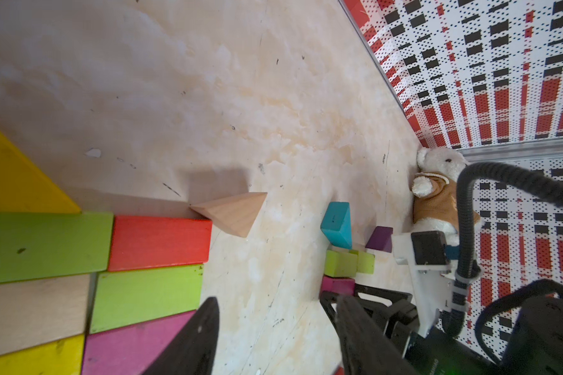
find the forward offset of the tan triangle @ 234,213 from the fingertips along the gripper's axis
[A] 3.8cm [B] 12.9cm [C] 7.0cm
C
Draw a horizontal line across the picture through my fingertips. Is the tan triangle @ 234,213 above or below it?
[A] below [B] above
B
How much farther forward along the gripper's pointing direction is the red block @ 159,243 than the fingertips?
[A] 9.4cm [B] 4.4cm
B
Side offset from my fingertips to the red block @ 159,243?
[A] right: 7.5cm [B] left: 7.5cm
B
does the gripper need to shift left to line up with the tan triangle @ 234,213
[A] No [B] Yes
B
